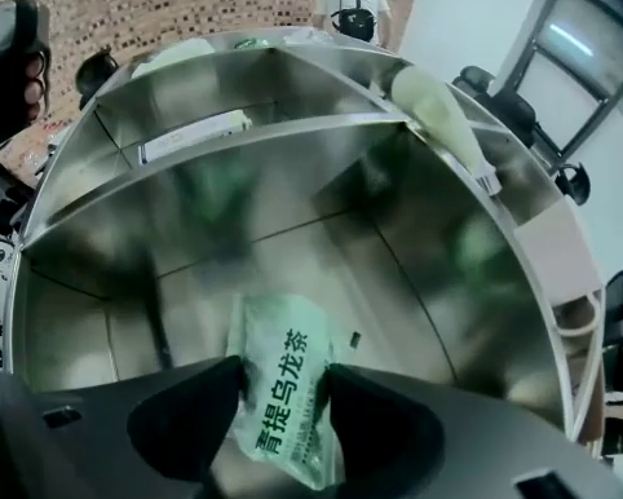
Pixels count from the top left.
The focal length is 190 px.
Q1. Of the two, pixel (x=228, y=151) and pixel (x=168, y=316), which is closest to the camera?
A1. Pixel (x=228, y=151), by the look of it.

Q2. Which is closest to the camera between pixel (x=195, y=168) and pixel (x=402, y=201)?
A2. Going with pixel (x=195, y=168).

Q3. What's the range from the camera to pixel (x=278, y=204), in millimeters?
A3. Around 119 millimetres.

Q4. Depth comparison between pixel (x=176, y=181) and pixel (x=317, y=105): which is farther?
A4. It's pixel (x=317, y=105).

Q5. Determine the distance from pixel (x=168, y=316) to pixel (x=402, y=201). [millimeters]
A5. Roughly 178 millimetres.

Q6. How distant is pixel (x=317, y=105) from pixel (x=195, y=168), in millimeters?
A6. Close to 145 millimetres.

